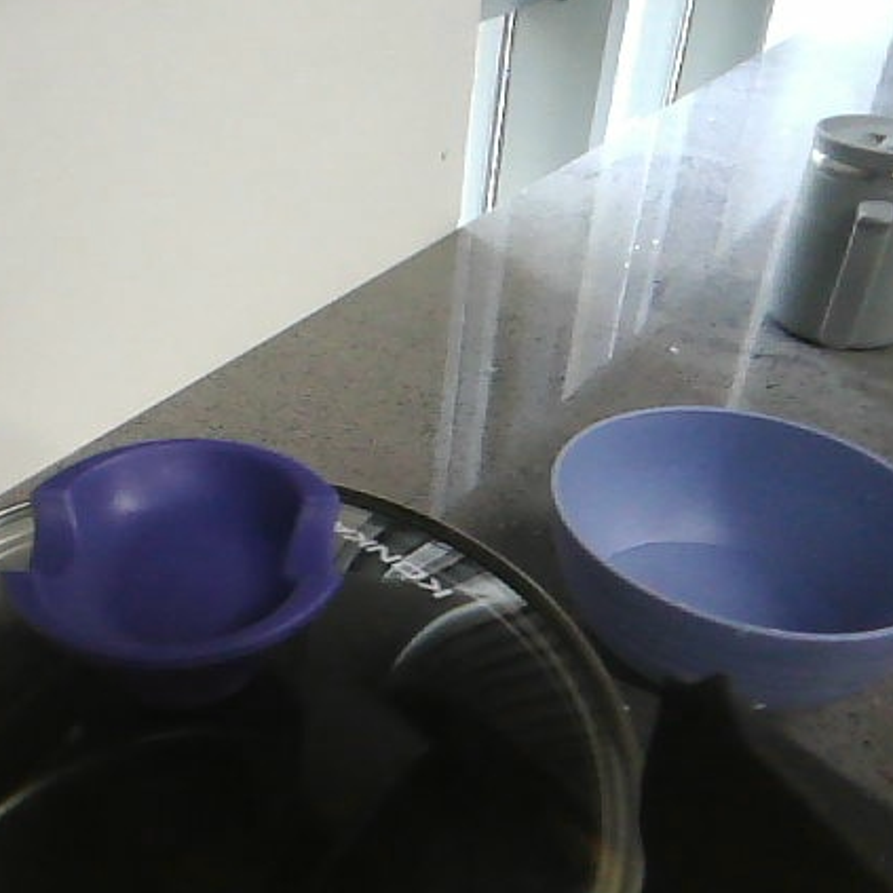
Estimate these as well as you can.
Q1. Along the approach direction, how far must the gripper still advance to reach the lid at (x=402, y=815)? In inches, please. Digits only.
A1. 1.9

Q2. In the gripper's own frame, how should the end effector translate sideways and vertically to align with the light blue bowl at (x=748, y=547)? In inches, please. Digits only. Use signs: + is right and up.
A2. (7.8, -5.2)

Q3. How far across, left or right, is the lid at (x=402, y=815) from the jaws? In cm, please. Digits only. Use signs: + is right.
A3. 1.6

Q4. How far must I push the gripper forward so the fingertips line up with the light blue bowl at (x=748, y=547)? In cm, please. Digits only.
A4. 31.9

